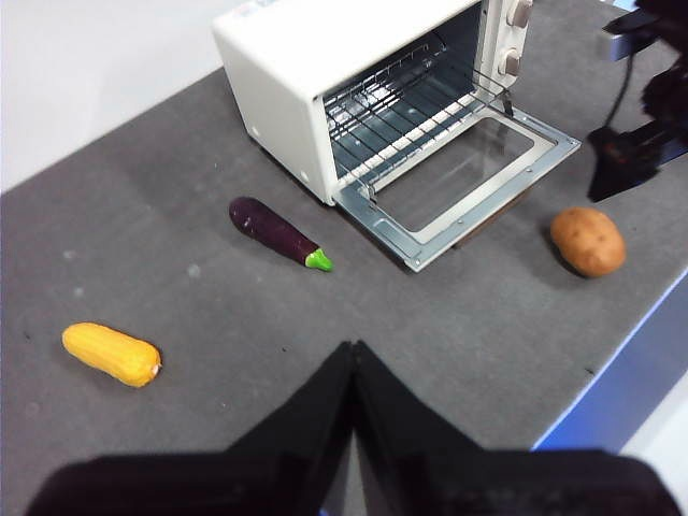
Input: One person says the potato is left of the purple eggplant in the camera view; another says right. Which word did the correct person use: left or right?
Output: right
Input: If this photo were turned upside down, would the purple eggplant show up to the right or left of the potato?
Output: right
